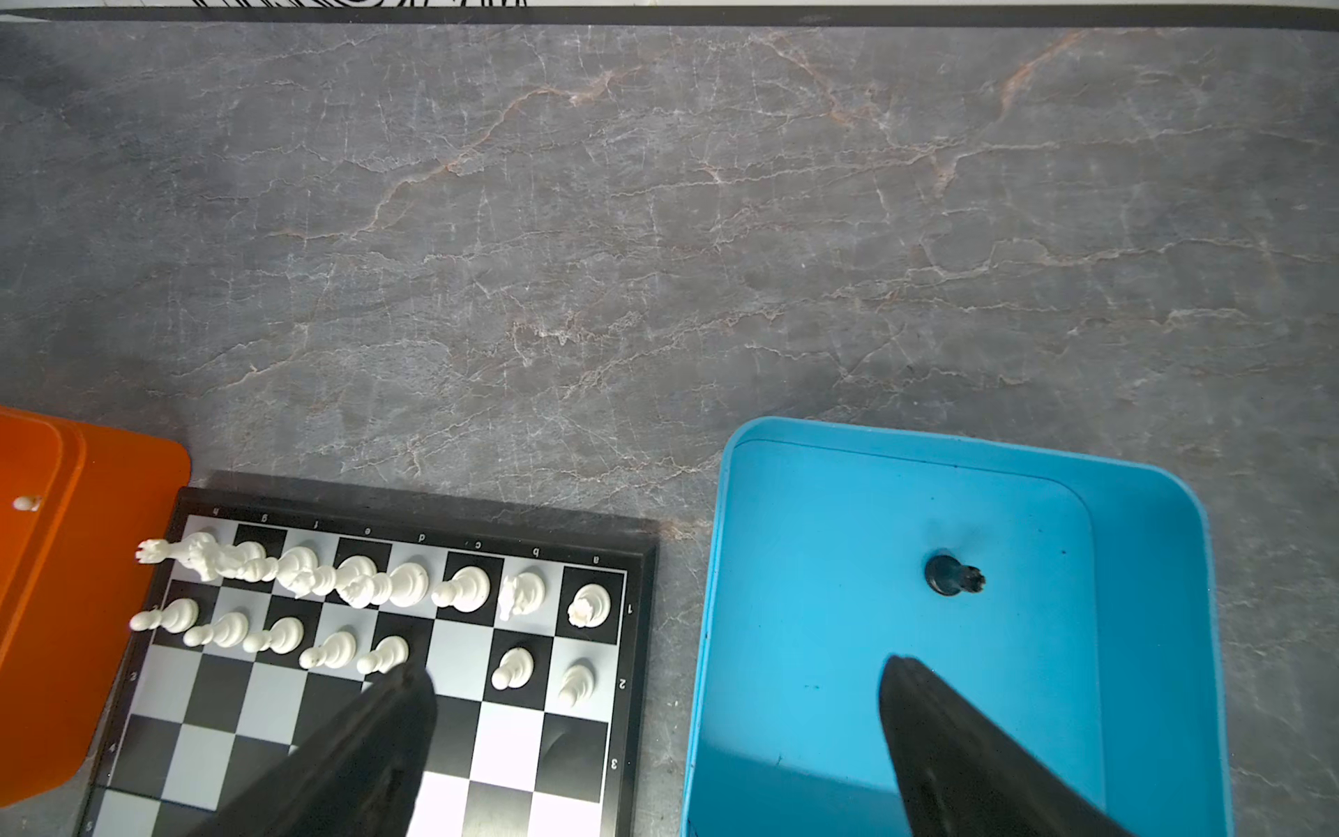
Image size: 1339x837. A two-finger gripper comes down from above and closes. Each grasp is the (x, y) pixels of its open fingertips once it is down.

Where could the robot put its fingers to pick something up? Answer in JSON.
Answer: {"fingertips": [[282, 670], [291, 602]]}

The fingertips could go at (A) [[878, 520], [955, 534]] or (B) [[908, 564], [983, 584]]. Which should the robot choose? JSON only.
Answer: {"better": "B", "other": "misses"}

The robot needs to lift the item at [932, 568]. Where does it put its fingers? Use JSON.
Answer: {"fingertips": [[893, 542], [1001, 612]]}

